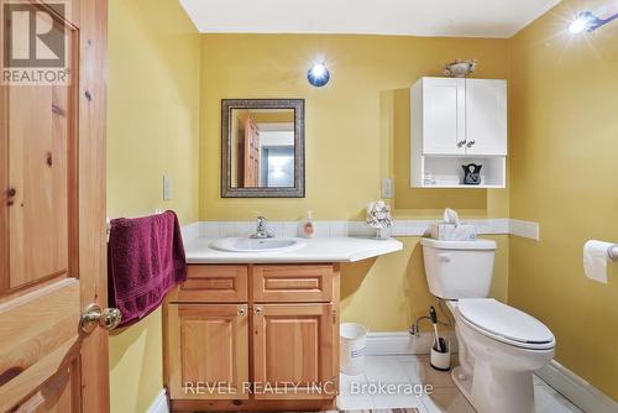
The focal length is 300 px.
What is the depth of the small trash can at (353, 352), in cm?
185.6
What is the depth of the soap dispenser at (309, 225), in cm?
199.3
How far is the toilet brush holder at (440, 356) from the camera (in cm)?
192.1
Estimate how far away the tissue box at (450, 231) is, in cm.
194.9
